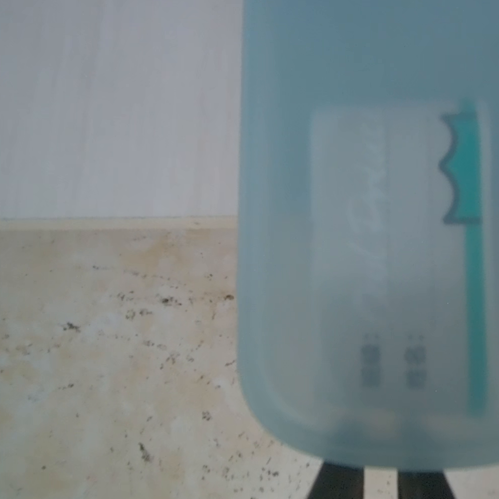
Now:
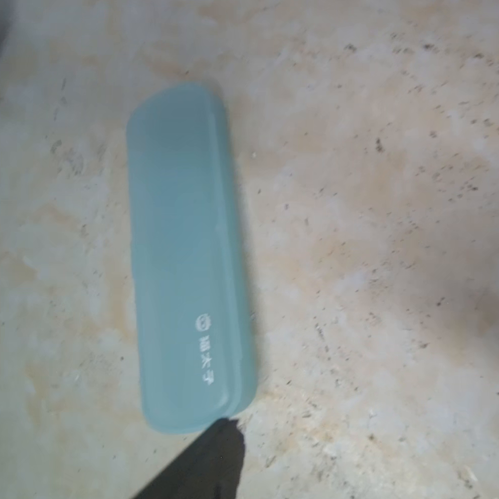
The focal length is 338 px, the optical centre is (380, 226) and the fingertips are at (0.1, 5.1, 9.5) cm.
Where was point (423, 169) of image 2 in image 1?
[207, 469]
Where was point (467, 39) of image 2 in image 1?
[209, 280]
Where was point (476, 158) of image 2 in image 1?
[263, 434]
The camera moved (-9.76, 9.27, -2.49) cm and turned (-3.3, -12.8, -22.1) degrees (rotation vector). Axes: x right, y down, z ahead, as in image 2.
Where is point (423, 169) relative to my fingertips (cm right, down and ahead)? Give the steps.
In image 1: (207, 469)
Lens distortion: small, but non-square pixels can throw off triangulation
Depth by eye ~ 19.7 cm
Right of the camera ~ 2.5 cm
Down from the camera ~ -3.1 cm
From the fingertips = (right, down, depth) - fingertips = (2.5, -3.1, 19.7) - (0.1, 5.1, 9.5) = (2.4, -8.2, 10.2) cm
Would the fingertips close on that exact spot? no
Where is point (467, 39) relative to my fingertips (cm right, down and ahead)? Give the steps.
In image 1: (209, 280)
Lens distortion: small
With the camera's turn undone = (209, 280) rotated by (3.3, 12.8, 22.1) degrees = (291, 208)
Shift in x = 291 - 467 = -176 px
Pixels from centre = 291 - 380 = -89 px
Depth = (focal length * move right - pixels from centre * move ahead) / shift = (338 * (-9.76) - (-89) * (-2.49)) / (-176) = (-3298.88 - 221.61) / (-176) = -3520.49 / (-176) = 20.0 cm
Right of the camera ~ 5.1 cm
Down from the camera ~ -10.3 cm
From the fingertips = (right, down, depth) - fingertips = (5.1, -10.3, 20.0) - (0.1, 5.1, 9.5) = (5.0, -15.4, 10.5) cm
Would the fingertips close on that exact spot? no
